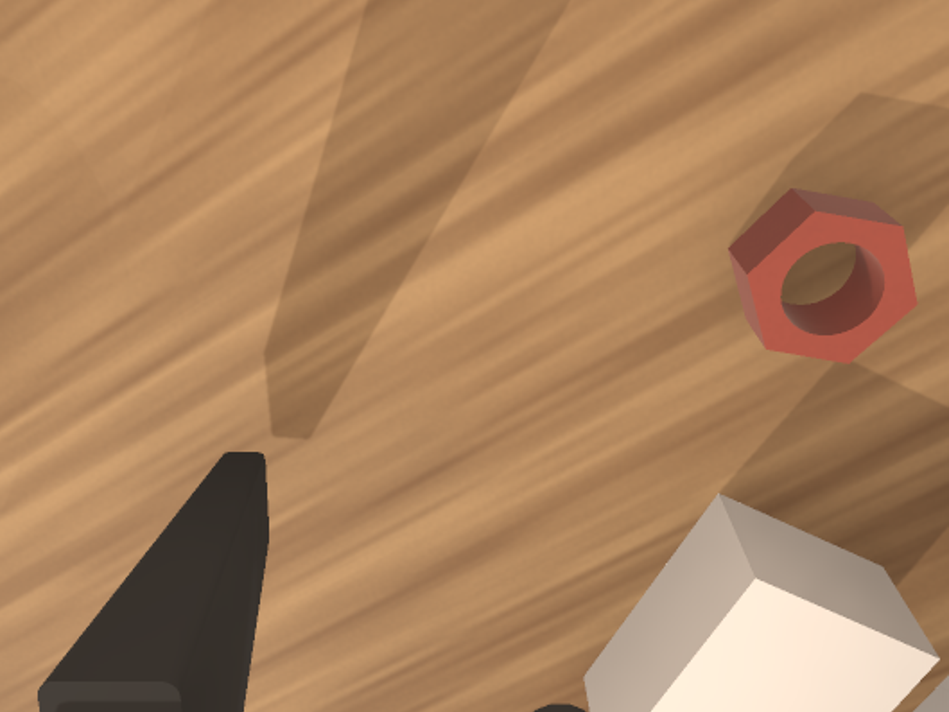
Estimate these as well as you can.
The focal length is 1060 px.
**left or right to line up w/ the nut?**
right

**the 3d offset from hand to the spot at [15, 325] in hand frame
Report lengths in centimetres. No need to be exact.**
left: 7, up: 2, forward: 1

**how far left-right is the spot at [521, 520] relative to the hand
Report lengths in centimetres. No need to be exact.**
left: 1

